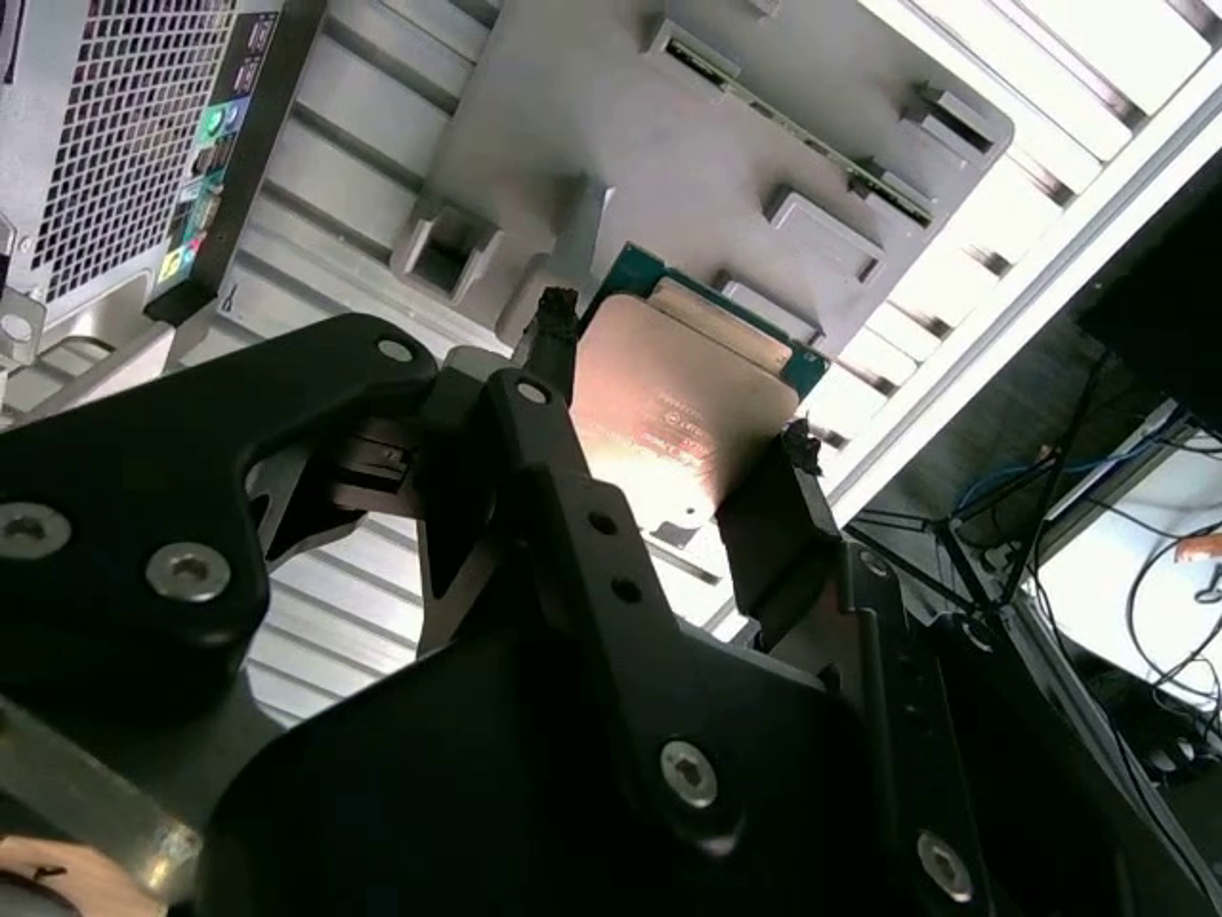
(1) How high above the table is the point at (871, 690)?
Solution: 0.307 m
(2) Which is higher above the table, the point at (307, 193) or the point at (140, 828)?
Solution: the point at (140, 828)
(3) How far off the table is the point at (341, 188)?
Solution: 0.000 m
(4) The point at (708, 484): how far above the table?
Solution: 0.241 m
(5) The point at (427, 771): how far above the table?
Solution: 0.330 m
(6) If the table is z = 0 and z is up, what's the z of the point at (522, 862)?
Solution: 0.335 m
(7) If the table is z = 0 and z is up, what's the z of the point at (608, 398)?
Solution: 0.241 m
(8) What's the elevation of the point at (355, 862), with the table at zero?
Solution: 0.338 m
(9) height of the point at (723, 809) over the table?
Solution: 0.330 m
